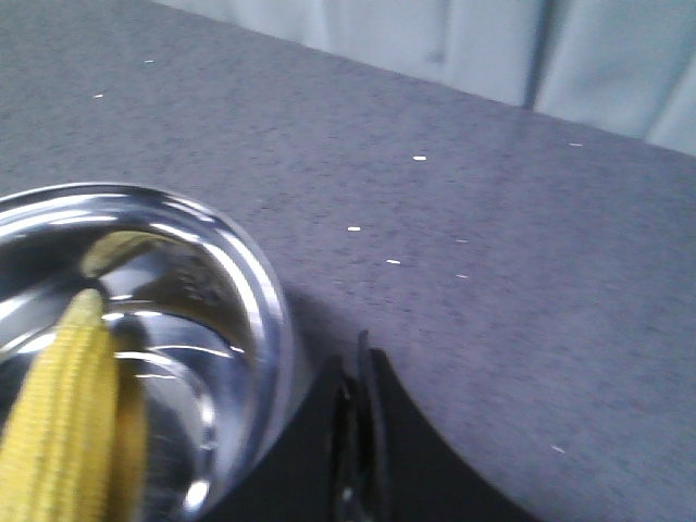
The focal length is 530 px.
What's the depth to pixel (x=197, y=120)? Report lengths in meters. 0.528 meters
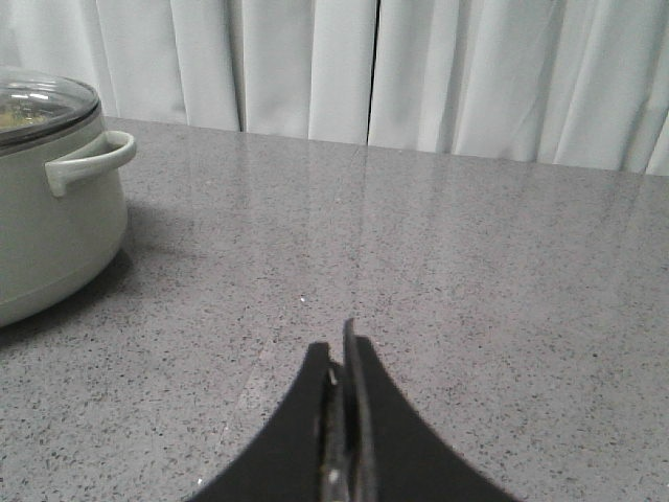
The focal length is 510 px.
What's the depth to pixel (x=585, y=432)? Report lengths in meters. 0.319 meters
